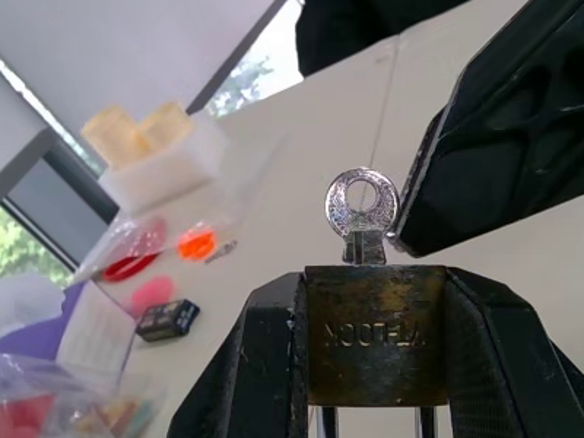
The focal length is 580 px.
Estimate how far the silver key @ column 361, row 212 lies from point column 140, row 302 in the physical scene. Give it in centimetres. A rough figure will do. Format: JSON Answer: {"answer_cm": 42}
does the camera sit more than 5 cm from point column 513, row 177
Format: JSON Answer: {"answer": true}
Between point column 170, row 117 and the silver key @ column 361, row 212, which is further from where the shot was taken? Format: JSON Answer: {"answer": "point column 170, row 117"}
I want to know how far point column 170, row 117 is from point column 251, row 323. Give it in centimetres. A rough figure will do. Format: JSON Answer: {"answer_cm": 53}
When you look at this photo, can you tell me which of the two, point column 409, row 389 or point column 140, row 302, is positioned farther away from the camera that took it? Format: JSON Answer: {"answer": "point column 140, row 302"}
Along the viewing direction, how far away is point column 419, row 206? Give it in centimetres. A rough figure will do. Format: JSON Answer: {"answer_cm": 10}
